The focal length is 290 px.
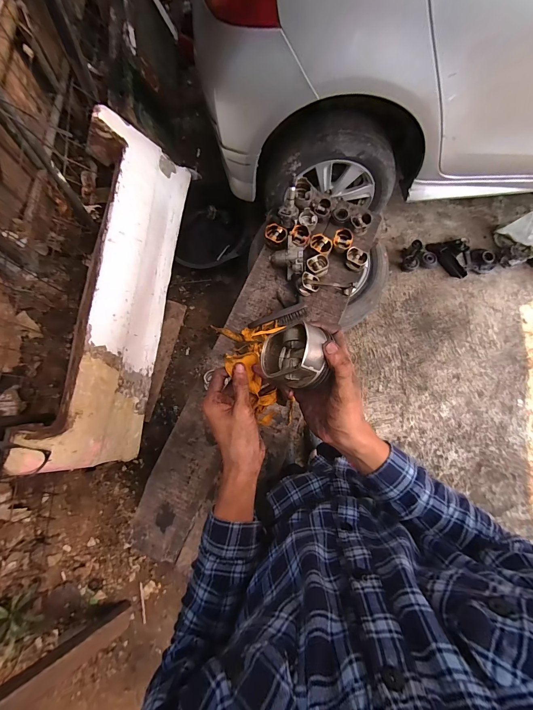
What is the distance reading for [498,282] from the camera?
4.997 ft

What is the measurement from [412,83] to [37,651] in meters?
2.353

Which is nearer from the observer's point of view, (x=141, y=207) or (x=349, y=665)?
(x=349, y=665)

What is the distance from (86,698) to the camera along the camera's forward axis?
43.20 inches

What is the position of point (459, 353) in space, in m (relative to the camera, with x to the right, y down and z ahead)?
(0.953, -0.007, 1.450)

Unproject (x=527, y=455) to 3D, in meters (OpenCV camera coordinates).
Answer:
(1.184, 0.457, 1.331)

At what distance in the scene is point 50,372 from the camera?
1.188 meters

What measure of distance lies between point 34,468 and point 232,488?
2.921ft

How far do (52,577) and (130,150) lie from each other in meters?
1.674

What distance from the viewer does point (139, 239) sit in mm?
1180

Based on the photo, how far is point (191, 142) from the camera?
159.9 centimetres

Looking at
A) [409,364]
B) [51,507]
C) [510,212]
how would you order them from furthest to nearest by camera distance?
1. [510,212]
2. [409,364]
3. [51,507]

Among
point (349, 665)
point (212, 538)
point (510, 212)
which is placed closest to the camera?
point (349, 665)

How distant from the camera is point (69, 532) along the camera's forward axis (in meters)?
1.165

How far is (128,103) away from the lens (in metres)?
1.274

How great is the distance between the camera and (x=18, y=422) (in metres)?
1.024

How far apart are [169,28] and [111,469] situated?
7.611ft

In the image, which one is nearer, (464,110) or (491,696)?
(491,696)

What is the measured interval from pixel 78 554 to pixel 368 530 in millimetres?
1327

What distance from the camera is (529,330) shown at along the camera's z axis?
4.822 ft

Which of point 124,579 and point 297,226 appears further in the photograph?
point 124,579

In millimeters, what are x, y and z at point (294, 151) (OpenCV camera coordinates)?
(107, -786, 1128)

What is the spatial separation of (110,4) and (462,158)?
177.8 centimetres
